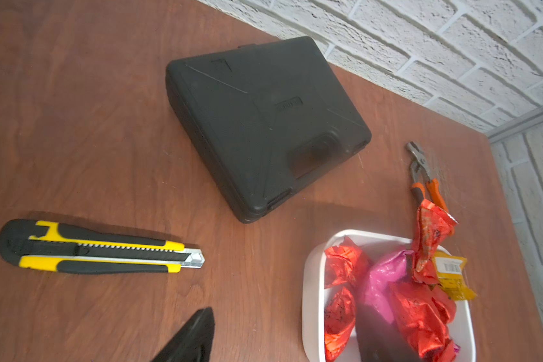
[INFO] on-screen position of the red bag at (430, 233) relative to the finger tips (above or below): Above
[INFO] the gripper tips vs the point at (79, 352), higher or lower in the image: Higher
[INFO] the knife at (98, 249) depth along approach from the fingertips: 4 inches
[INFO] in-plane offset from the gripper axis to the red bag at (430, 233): 7 inches right / 3 inches down
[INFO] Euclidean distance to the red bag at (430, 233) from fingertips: 10 inches
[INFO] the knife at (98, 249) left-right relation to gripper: Left
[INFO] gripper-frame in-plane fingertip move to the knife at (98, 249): 7 inches left / 2 inches down
